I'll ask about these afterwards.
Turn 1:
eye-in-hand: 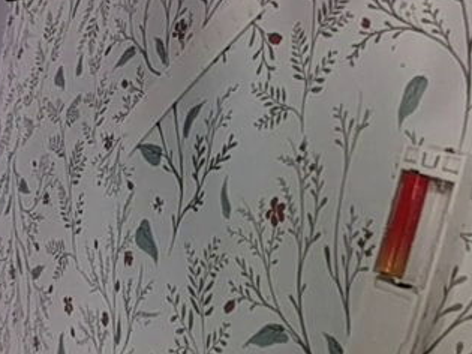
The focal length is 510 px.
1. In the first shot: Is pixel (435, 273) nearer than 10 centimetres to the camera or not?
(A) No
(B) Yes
A
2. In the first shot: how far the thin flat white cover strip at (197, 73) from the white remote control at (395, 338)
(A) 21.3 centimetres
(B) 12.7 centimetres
A
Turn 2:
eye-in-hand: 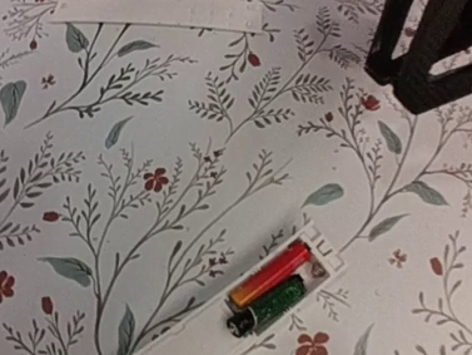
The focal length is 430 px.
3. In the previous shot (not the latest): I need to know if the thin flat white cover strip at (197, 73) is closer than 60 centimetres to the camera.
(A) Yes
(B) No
A
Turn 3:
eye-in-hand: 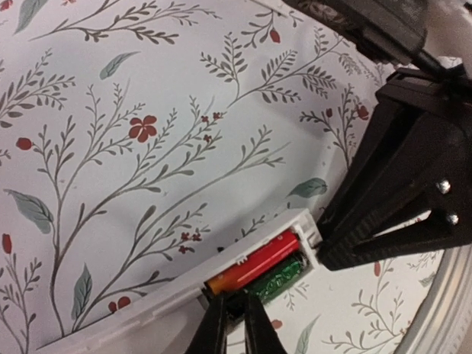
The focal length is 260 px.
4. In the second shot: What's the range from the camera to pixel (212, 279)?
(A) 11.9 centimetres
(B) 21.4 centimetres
B
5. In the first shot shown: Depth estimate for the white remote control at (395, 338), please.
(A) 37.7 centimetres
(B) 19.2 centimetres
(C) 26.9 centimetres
B
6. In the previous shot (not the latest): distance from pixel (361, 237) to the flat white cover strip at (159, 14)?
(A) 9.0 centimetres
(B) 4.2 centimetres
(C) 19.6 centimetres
C
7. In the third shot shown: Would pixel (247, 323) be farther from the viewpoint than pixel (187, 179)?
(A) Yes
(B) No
B
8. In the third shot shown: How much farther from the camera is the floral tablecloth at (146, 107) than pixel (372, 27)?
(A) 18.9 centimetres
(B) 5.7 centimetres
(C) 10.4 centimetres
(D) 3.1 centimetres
B
